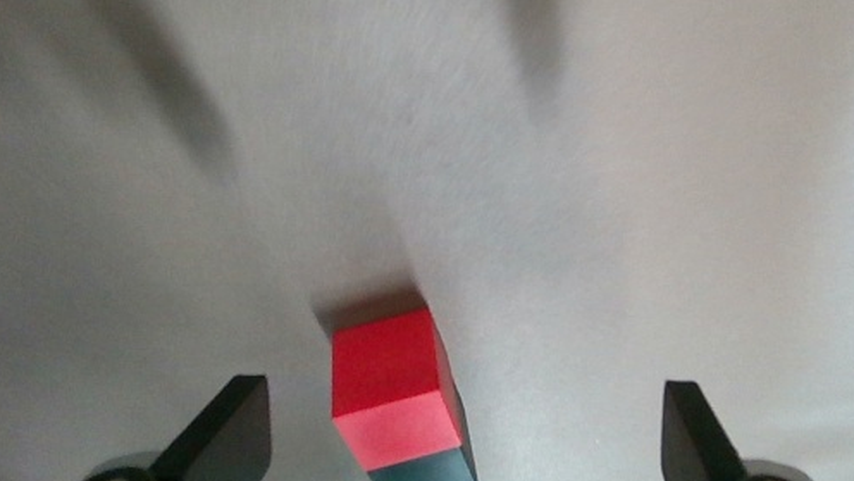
Prompt: What distance lies between the small red cube and the tips of the gripper, in millimeters? A rough figure will do. Reply in plain English.
Response: 42 millimetres, roughly.

